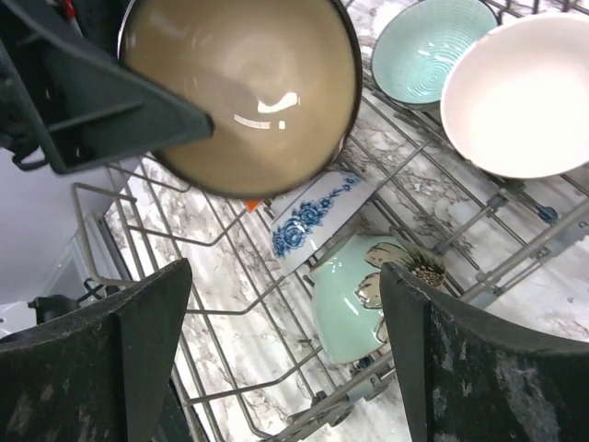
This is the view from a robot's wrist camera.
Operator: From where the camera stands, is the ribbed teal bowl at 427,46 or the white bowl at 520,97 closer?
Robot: white bowl
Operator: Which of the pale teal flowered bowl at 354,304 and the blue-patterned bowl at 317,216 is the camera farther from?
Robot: blue-patterned bowl
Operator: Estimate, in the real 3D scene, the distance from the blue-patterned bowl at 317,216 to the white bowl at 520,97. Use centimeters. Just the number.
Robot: 19.5
